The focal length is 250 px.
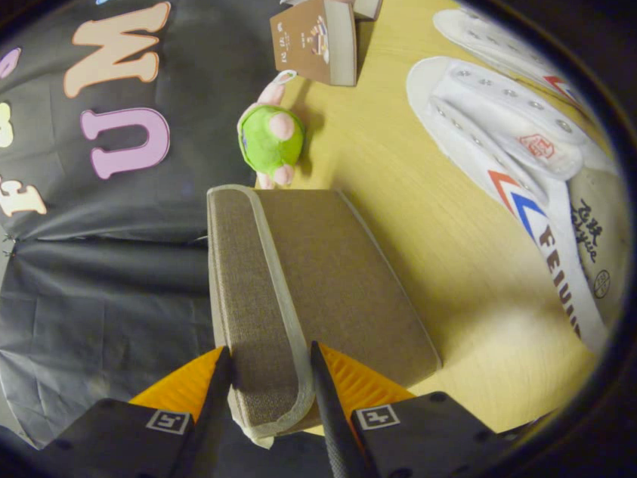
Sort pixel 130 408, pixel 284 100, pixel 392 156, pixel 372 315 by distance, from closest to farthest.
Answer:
pixel 130 408 → pixel 372 315 → pixel 392 156 → pixel 284 100

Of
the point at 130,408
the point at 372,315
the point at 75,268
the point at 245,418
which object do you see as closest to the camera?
the point at 130,408

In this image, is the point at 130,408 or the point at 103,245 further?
the point at 103,245

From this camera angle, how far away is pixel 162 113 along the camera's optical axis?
551 mm

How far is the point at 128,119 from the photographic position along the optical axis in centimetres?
51.2

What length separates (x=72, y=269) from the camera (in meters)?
0.621

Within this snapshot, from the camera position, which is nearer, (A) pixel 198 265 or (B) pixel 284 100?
(B) pixel 284 100

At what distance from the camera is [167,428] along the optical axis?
0.044 metres

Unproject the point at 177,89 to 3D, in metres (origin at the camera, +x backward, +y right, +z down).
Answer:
(-0.510, -0.375, -0.517)

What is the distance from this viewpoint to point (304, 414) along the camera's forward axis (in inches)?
4.26

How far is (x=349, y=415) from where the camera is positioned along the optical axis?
70 mm

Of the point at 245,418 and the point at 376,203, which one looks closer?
the point at 245,418

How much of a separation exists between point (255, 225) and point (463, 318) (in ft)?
0.686

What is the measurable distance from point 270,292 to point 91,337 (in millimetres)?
890

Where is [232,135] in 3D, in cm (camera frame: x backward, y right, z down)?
(-71.4, -26.5, -39.8)

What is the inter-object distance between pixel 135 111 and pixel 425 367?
917mm

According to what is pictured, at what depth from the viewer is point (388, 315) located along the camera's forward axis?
0.197 m

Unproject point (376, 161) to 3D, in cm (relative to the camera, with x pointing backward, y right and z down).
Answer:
(-27.1, 7.0, -10.3)

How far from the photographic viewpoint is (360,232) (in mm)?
270

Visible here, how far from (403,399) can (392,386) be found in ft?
0.060

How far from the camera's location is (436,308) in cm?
20.8

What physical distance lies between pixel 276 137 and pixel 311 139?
0.237 ft

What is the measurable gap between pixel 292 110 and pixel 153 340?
867mm
